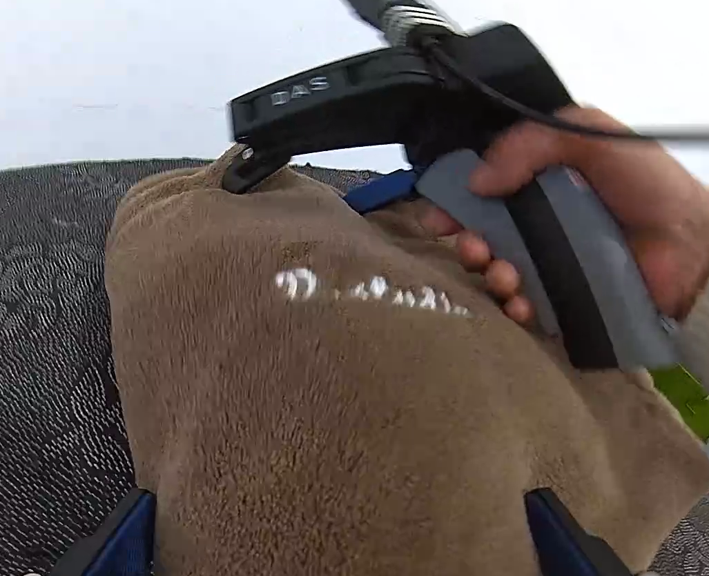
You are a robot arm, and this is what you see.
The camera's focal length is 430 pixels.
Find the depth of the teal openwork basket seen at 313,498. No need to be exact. not in this picture
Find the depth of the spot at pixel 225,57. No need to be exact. 0.42 m
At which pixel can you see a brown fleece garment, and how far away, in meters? 349,423, 0.11 m
